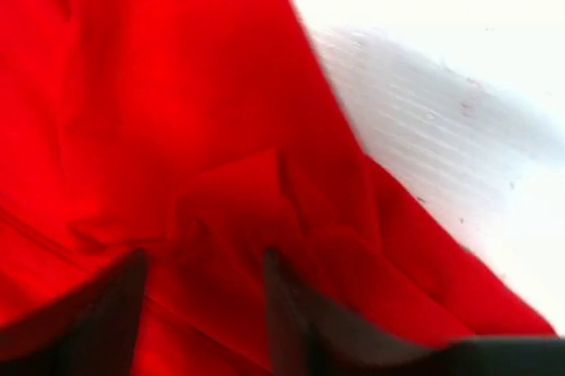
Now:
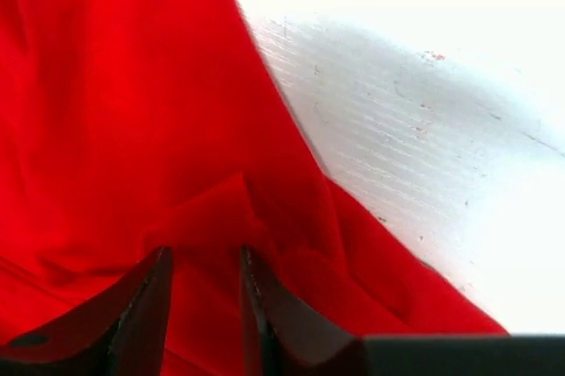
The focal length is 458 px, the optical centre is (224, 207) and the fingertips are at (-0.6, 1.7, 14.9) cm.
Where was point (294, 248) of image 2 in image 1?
[328, 225]
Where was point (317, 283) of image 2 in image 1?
[351, 262]
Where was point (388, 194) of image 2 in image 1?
[429, 174]
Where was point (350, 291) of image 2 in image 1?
[385, 272]
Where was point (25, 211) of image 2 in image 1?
[59, 181]
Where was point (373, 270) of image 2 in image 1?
[410, 251]
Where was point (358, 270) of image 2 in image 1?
[393, 250]
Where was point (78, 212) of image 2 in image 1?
[112, 183]
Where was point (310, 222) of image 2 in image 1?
[346, 199]
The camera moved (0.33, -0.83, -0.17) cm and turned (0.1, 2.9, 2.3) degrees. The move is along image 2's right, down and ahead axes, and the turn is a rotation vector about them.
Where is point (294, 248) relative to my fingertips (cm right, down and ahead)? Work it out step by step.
Same point in image 1: (328, 225)
Lens distortion: small
With the camera's turn undone = (328, 225) rotated by (-0.1, -2.9, -2.3) degrees = (305, 222)
Shift in y = 222 - 248 = -26 px
Pixels from centre = 222 - 207 = 15 px
Depth = (focal length · move down - pixels from centre · move ahead) / shift = (458 · (-0.83) - 15 · (-0.17)) / (-26) = (-380.14 - (-2.55)) / (-26) = -377.59 / (-26) = 14.5 cm
Right of the camera = (x - centre x) · depth / focal length = (294 - 224) · 14.5 / 458 = 2.2 cm
Down from the camera = (y - centre y) · depth / focal length = (248 - 207) · 14.5 / 458 = 1.3 cm
Offset = (right, down, depth) - fingertips = (2.2, 1.3, 14.5) - (-0.6, 1.7, 14.9) = (2.8, -0.4, -0.4) cm
Would the fingertips close on that exact spot? maybe
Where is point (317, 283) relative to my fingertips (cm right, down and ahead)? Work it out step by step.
Same point in image 1: (351, 262)
Lens distortion: small
With the camera's turn undone = (351, 262) rotated by (-0.1, -2.9, -2.3) degrees = (328, 257)
Shift in y = 257 - 283 = -26 px
Pixels from centre = 257 - 207 = 50 px
Depth = (focal length · move down - pixels from centre · move ahead) / shift = (458 · (-0.83) - 50 · (-0.17)) / (-26) = (-380.14 - (-8.5)) / (-26) = -371.64 / (-26) = 14.3 cm
Right of the camera = (x - centre x) · depth / focal length = (317 - 224) · 14.3 / 458 = 2.9 cm
Down from the camera = (y - centre y) · depth / focal length = (283 - 207) · 14.3 / 458 = 2.4 cm
Offset = (right, down, depth) - fingertips = (2.9, 2.4, 14.3) - (-0.6, 1.7, 14.9) = (3.5, 0.7, -0.6) cm
Would the fingertips close on that exact spot? maybe
